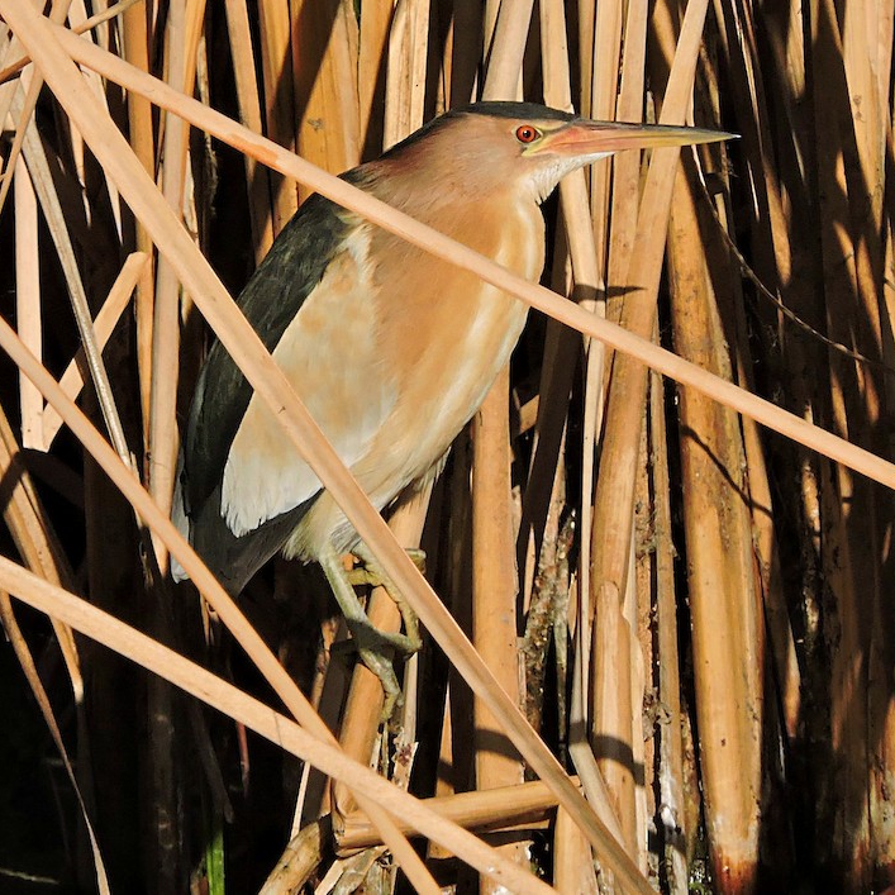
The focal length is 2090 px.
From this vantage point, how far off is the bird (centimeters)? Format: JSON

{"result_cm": 63.8}

